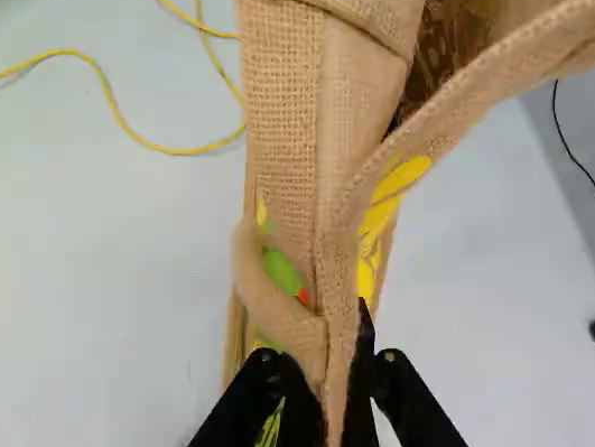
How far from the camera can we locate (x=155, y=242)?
78.8cm

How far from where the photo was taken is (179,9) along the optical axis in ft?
2.791

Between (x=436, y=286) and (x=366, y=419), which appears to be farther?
(x=436, y=286)

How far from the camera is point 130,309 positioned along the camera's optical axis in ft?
2.538

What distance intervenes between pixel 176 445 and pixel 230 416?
35.07 inches

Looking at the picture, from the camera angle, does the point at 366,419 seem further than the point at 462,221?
No

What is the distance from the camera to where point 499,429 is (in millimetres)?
681

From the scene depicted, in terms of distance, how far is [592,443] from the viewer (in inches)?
25.78

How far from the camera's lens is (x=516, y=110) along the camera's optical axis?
776 millimetres

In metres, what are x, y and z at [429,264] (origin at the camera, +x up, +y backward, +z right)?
(-0.121, -0.743, 0.388)

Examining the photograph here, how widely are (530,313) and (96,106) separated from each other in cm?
139.6

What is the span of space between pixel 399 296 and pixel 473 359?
0.956ft

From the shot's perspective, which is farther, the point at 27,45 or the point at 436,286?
the point at 27,45

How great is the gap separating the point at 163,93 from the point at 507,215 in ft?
3.489

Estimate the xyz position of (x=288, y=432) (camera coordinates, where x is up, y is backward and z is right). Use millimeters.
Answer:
(-74, -89, -3)

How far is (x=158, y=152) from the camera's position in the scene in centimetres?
81.2

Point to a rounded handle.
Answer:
(277, 314)

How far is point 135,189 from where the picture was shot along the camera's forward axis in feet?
2.642
